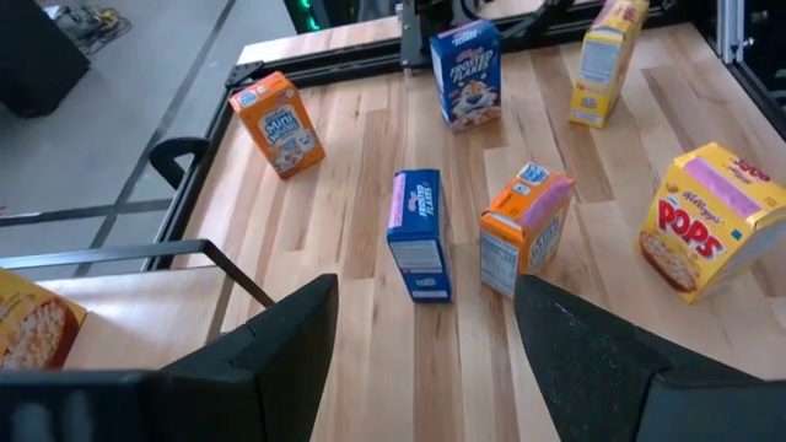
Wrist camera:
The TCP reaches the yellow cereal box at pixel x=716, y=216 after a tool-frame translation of 221 mm right, 36 mm down and 173 mm forward.
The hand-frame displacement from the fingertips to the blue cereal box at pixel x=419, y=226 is 8 mm right, 52 mm down and 196 mm forward.
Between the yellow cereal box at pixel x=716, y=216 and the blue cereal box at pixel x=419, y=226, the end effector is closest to the blue cereal box.
